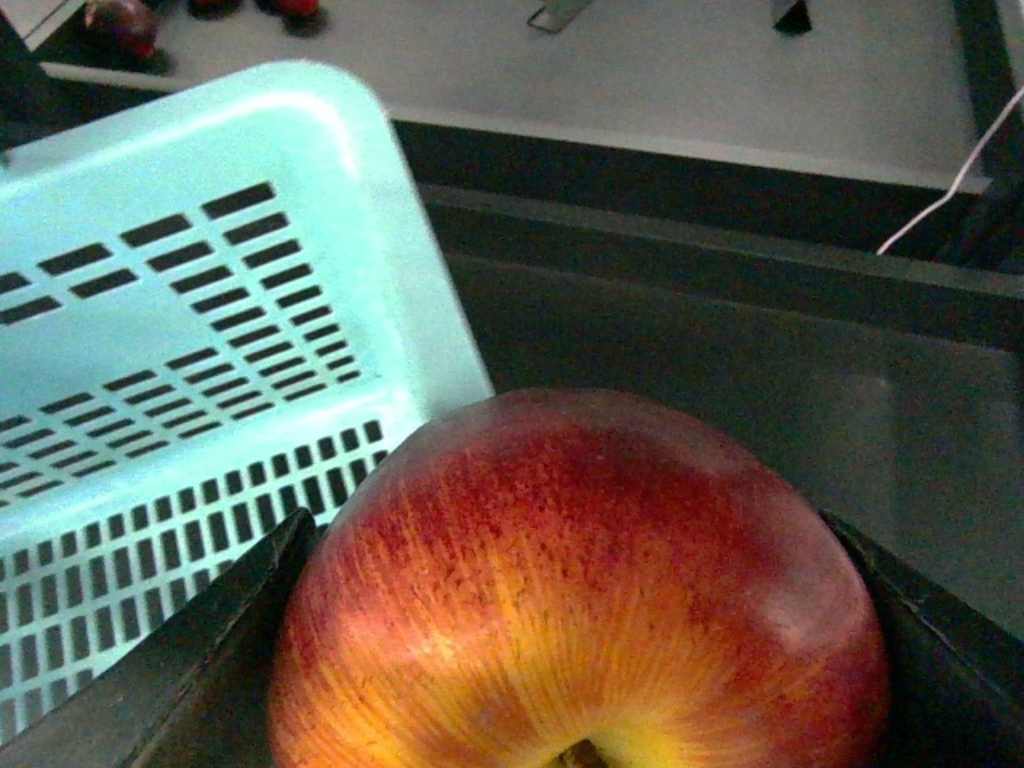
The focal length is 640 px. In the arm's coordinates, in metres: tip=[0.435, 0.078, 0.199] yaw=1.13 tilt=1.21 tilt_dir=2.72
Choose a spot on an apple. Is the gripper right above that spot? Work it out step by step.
Apple: pixel (576, 594)
Going straight down, the gripper lands at: (562, 534)
Offset right in the image ~ -0.001 m
Offset up in the image ~ -0.022 m
Image right, in the arm's axes = (cos(yaw), sin(yaw)) = (cos(1.13), sin(1.13)) = (0.427, 0.904)
Image up, in the arm's axes = (-sin(yaw), cos(yaw)) = (-0.904, 0.427)
Move = offset right * image right + offset up * image up = -0.001 * (0.427, 0.904) + (-0.022) * (-0.904, 0.427) = (0.019, -0.010) m
New position = tip + move = (0.435, 0.078) + (0.019, -0.010) = (0.454, 0.068) m
Length of the move = sqrt(0.019**2 + (-0.010)**2) = 0.021 m
Lined up (within 0.02 m)? 0.021 >= 0.02, so no
